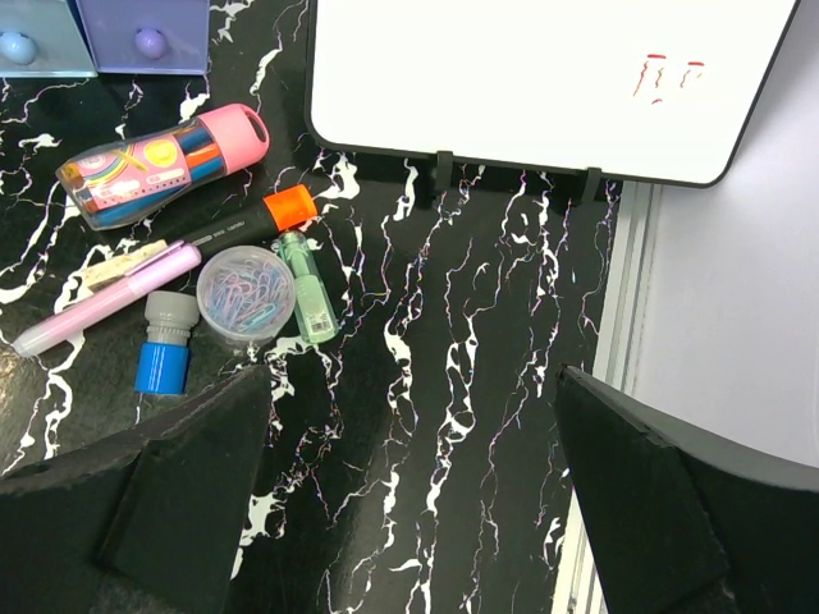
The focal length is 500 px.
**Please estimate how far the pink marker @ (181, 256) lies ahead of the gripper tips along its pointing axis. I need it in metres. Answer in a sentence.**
In the pointing direction, the distance still to close between the jaws and the pink marker @ (181, 256) is 0.152 metres.

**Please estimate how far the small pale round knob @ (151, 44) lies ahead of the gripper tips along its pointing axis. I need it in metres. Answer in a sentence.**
In the pointing direction, the distance still to close between the jaws and the small pale round knob @ (151, 44) is 0.272 metres.

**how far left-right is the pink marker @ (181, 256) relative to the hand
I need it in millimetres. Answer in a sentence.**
I need to move sideways to line up with the pink marker @ (181, 256), and the move is 146 millimetres left.

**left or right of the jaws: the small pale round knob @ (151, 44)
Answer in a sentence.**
Compared with the jaws, the small pale round knob @ (151, 44) is off to the left.

